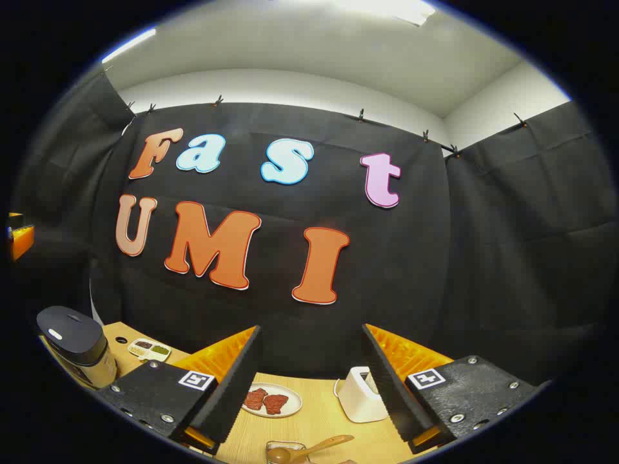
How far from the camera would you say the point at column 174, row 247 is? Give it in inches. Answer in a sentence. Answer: The point at column 174, row 247 is at a depth of 28.2 inches.
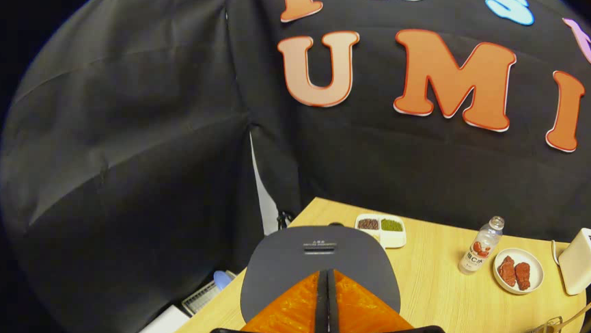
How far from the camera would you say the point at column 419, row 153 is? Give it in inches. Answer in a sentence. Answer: The point at column 419, row 153 is at a depth of 23.6 inches.
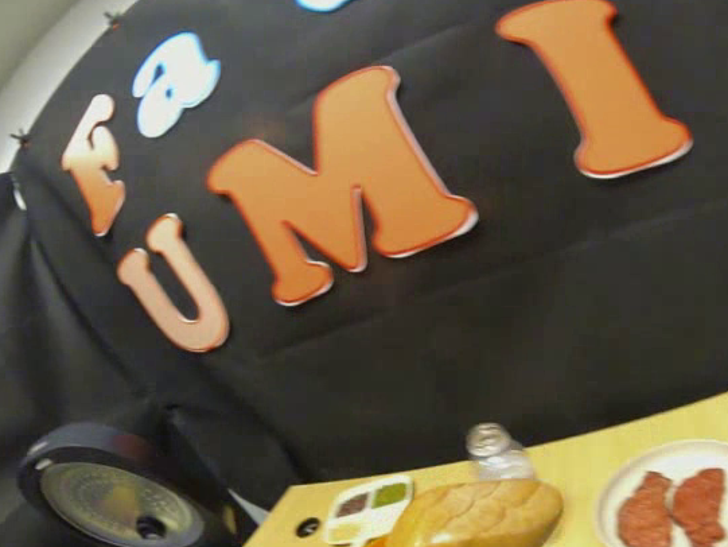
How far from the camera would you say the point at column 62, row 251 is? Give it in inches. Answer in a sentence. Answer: The point at column 62, row 251 is at a depth of 41.5 inches.
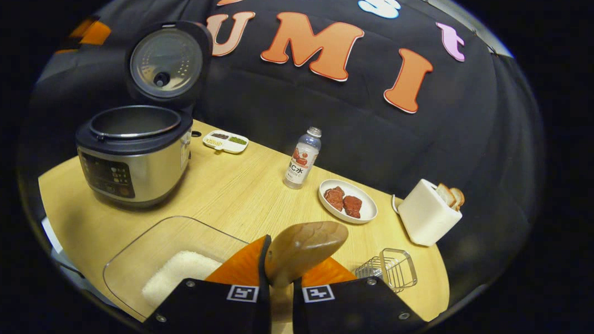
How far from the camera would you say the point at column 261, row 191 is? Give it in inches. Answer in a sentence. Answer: The point at column 261, row 191 is at a depth of 18.9 inches.
